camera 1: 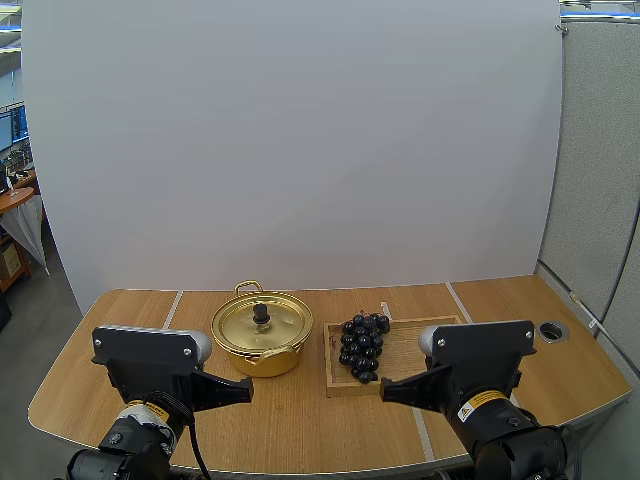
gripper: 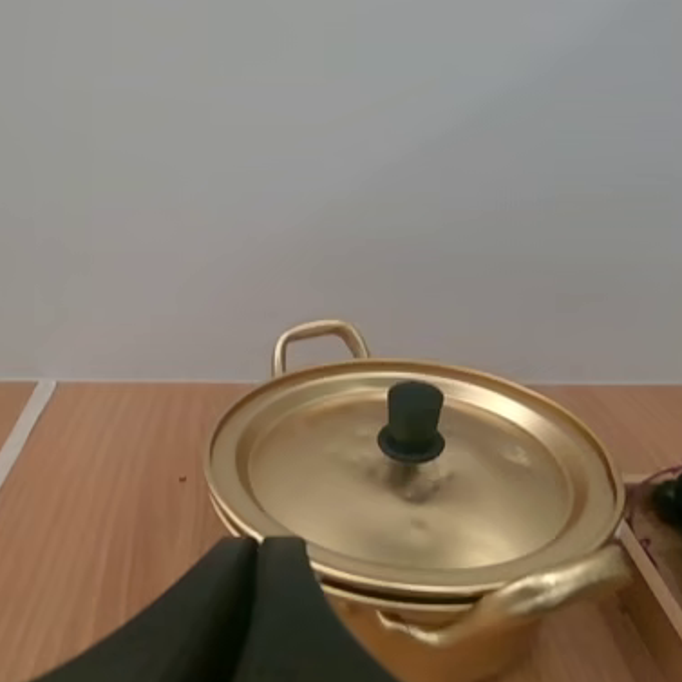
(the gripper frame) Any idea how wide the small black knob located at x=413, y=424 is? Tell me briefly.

Something like 0.021 m.

